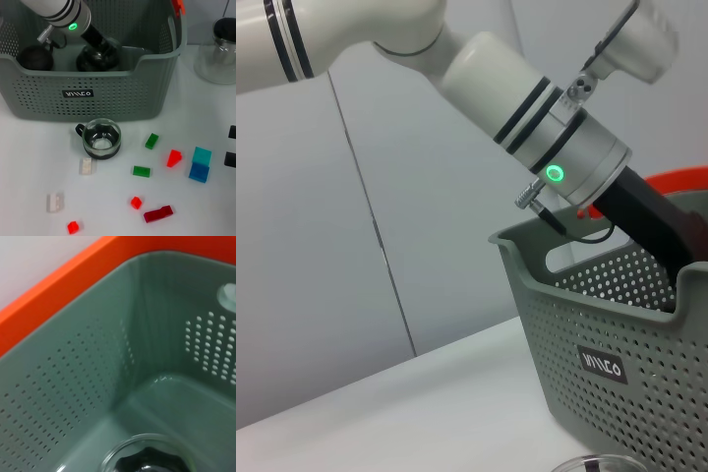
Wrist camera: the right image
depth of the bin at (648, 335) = 40 cm
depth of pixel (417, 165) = 96 cm
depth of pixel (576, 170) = 48 cm
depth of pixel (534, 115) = 47 cm
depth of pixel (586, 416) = 52 cm
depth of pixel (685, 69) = 71 cm
